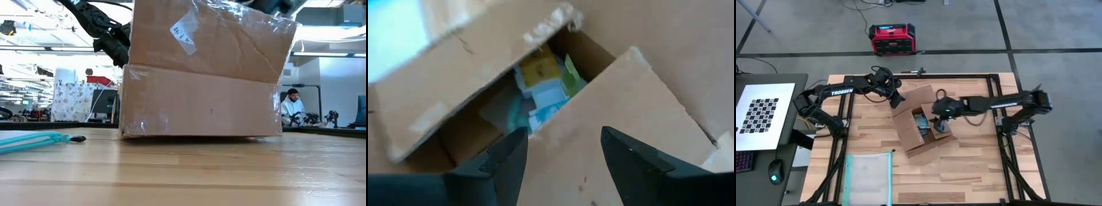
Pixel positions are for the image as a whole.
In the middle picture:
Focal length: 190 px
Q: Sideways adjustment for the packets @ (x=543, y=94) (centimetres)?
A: 1.8 centimetres left
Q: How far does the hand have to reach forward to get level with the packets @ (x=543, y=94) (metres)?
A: roughly 0.113 metres
